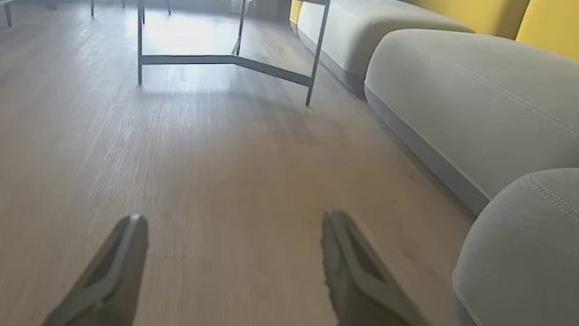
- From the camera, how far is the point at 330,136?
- 153cm
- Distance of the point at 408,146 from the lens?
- 146cm
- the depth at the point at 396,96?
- 152cm
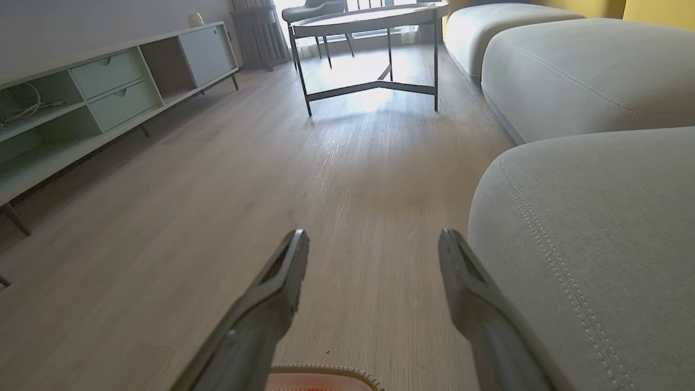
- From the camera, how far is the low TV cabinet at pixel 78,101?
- 144cm
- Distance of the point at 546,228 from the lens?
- 33cm
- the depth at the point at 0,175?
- 130cm
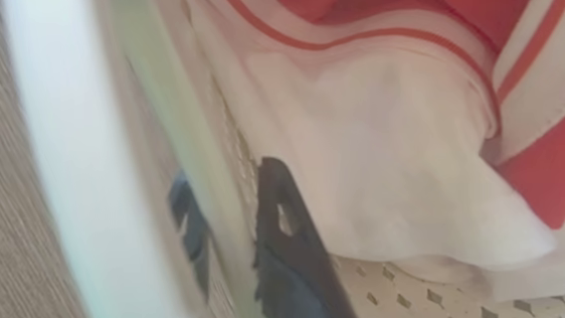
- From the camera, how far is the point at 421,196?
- 15cm
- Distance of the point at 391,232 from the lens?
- 16cm
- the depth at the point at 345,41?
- 15cm
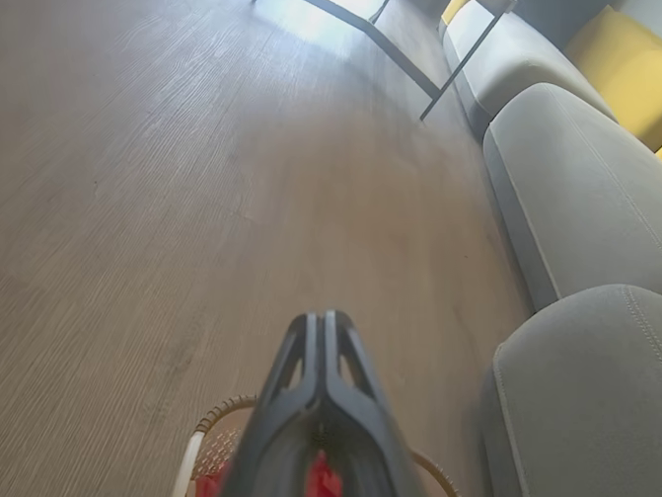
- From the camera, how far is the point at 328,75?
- 152cm
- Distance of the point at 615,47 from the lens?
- 221cm
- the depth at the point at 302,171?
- 106cm
